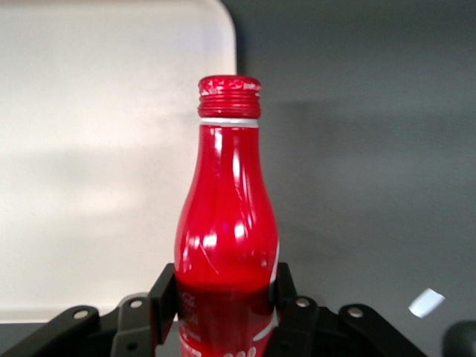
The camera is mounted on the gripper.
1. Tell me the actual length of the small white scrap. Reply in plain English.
I'd put the small white scrap at 2.9 centimeters.
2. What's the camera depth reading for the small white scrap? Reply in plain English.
I'd estimate 26.7 centimeters.
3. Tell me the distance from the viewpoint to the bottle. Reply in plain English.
Roughly 11.8 centimeters.
